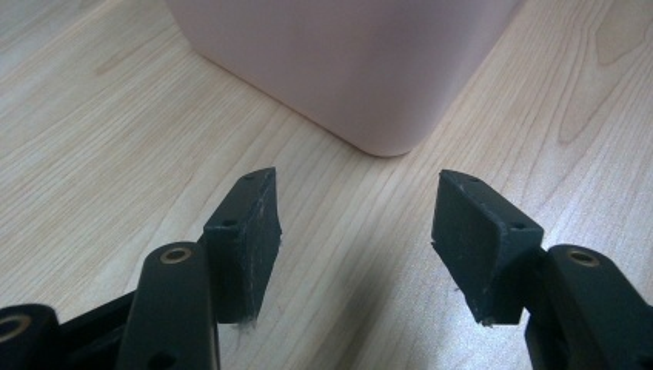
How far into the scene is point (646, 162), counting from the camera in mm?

150 millimetres

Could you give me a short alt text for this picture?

A black two-fingered gripper hovers over a light wood-grain surface near a pale pink container.

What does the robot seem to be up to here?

It seems to be moving its gripper near a container, perhaps to pick something up or put something down.

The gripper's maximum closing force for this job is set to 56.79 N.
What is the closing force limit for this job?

56.79 N

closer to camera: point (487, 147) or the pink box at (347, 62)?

the pink box at (347, 62)

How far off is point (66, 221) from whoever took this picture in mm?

149 millimetres

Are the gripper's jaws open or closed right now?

The jaws are open, with a clear gap between them.

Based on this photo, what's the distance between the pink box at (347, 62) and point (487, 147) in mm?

84 millimetres

